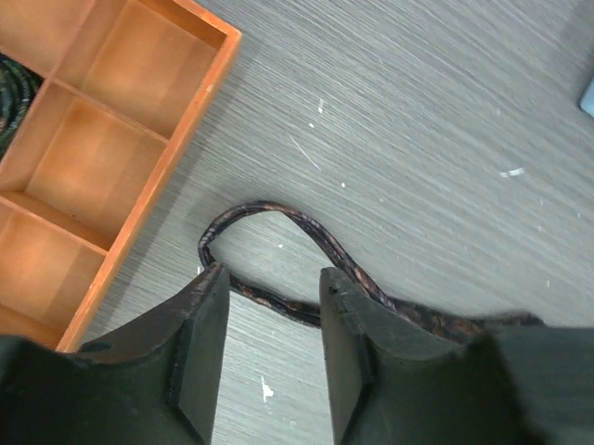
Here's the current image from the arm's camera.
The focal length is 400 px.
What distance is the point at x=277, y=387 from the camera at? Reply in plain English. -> 34.4 centimetres, roughly.
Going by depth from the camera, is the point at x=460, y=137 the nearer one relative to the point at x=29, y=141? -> no
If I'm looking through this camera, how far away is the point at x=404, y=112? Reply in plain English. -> Its depth is about 34.2 centimetres.
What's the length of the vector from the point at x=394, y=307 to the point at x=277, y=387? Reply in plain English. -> ~12.4 centimetres
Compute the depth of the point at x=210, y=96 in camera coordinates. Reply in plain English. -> Roughly 28.1 centimetres from the viewpoint.
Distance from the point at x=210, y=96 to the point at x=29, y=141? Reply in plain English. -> Just about 12.4 centimetres.
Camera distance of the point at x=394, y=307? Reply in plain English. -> 35.6 centimetres.
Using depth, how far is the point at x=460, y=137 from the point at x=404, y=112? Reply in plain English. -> It's about 5.7 centimetres.
